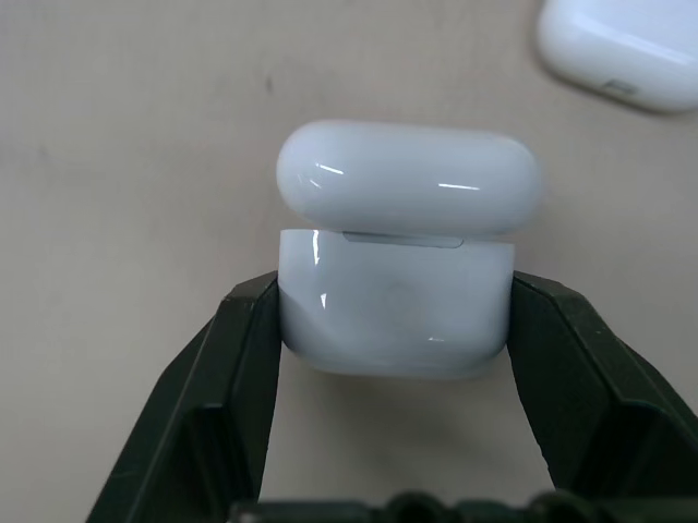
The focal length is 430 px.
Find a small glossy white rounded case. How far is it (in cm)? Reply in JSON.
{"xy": [396, 291], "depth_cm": 8.4}
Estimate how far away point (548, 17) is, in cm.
10.7
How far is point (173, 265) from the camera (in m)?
0.108
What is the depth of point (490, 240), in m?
0.085
